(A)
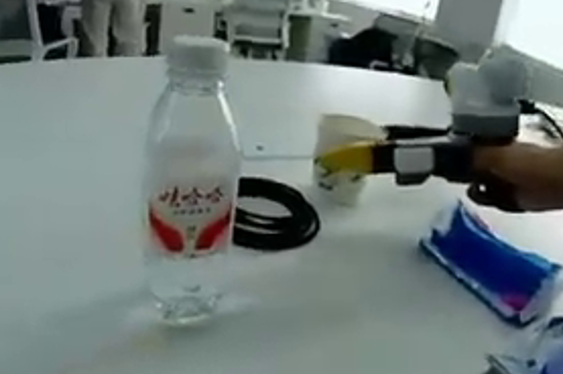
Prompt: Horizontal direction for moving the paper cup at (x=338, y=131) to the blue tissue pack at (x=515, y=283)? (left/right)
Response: right

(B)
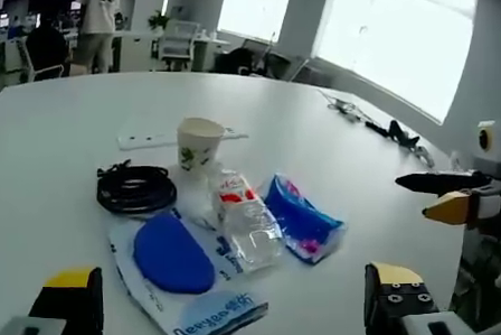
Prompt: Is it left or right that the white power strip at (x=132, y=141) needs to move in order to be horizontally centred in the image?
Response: right

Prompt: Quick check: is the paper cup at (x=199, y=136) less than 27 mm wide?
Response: no

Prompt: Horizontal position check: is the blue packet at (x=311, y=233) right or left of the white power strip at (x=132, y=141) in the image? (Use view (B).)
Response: right

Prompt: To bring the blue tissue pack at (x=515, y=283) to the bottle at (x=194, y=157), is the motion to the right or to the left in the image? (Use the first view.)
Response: left

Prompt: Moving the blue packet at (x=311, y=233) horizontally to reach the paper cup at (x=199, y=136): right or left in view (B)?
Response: left

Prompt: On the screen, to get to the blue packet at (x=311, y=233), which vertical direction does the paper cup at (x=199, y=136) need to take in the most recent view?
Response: down

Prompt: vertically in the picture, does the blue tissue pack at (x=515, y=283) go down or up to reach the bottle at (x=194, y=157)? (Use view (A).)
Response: up

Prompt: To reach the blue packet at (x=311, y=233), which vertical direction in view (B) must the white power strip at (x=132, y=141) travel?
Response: down

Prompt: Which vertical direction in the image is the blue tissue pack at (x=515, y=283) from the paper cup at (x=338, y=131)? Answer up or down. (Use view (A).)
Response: down

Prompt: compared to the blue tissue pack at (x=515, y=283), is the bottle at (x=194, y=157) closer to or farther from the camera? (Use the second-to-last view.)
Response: closer

